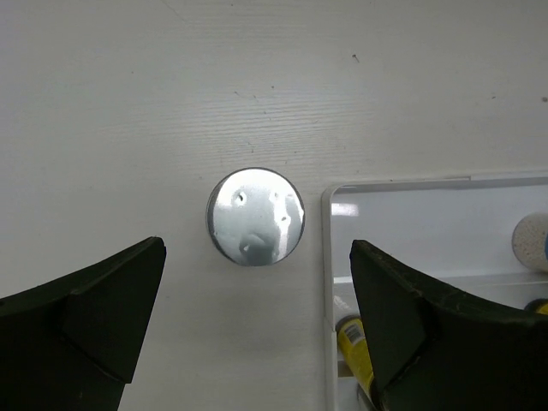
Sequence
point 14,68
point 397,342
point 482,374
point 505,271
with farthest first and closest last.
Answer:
point 505,271, point 14,68, point 397,342, point 482,374

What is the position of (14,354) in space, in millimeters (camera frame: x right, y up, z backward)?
(-49, -28, -65)

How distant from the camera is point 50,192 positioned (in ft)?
1.073

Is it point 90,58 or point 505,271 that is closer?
point 90,58

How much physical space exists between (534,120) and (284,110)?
10.29 inches

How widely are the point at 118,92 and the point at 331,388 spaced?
13.91 inches

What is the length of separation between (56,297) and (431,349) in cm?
8.9

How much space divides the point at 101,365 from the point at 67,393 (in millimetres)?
15

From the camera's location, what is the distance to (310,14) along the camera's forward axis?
1.086ft

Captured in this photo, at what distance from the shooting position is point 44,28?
321 mm

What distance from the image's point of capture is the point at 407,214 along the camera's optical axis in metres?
0.342

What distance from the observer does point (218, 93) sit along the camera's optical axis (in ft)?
1.083

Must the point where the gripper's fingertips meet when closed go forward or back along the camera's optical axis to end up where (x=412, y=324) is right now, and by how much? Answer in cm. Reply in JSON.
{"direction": "back", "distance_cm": 6.5}

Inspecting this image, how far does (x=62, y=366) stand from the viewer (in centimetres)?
7.9

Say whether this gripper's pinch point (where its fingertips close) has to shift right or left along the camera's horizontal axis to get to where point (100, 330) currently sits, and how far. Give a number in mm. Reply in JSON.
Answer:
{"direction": "left", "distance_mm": 43}

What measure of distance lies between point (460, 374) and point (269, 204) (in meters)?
0.134

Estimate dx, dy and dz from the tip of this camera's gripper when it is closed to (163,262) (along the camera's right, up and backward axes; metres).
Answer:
(-0.042, -0.008, -0.004)

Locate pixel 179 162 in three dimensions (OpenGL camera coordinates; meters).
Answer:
(-0.087, 0.046, -0.331)

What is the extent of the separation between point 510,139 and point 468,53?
0.099 metres

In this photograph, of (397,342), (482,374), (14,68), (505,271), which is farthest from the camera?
(505,271)

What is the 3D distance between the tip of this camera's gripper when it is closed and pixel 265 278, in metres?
0.198

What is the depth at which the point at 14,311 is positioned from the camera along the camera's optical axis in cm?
6.8

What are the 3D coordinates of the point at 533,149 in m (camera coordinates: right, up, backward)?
(0.278, 0.062, -0.347)

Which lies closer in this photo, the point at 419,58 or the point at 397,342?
the point at 397,342

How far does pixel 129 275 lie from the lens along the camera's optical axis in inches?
4.56

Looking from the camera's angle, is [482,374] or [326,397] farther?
[326,397]

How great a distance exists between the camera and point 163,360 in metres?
0.339
